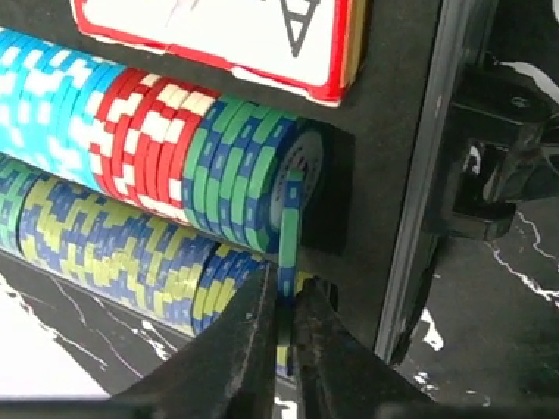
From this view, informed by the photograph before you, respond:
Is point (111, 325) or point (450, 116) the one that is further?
point (111, 325)

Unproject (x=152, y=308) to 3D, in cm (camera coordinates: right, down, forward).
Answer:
(-3.8, 3.0, 19.4)

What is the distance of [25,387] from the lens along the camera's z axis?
44.6cm

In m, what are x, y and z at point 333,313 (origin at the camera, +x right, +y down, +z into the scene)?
(0.009, 0.018, 0.110)

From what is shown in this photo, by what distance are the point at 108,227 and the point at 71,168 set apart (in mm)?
31

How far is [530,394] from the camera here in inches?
9.55

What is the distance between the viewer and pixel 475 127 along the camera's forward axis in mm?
125

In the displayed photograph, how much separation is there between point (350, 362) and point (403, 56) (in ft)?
0.203

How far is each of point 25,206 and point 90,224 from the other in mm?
25

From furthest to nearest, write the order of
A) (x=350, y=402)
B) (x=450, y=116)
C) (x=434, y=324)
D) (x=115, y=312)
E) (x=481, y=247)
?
(x=115, y=312), (x=434, y=324), (x=481, y=247), (x=450, y=116), (x=350, y=402)

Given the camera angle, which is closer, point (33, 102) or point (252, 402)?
point (252, 402)

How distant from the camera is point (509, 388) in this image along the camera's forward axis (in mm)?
246

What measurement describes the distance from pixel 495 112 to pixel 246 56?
1.98 inches

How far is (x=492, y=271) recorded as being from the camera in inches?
8.38

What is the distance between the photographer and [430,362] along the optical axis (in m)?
0.258

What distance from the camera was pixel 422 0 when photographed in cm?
11.2

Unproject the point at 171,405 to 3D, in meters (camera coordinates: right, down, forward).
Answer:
(-0.012, 0.022, 0.073)

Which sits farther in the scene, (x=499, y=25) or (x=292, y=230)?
(x=499, y=25)

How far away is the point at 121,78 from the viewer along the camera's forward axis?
15.6 centimetres

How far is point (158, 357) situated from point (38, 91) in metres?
0.242

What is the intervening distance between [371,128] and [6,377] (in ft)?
1.283

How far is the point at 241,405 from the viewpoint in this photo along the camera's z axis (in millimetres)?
76

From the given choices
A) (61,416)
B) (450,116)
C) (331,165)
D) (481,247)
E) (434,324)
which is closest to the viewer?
(61,416)
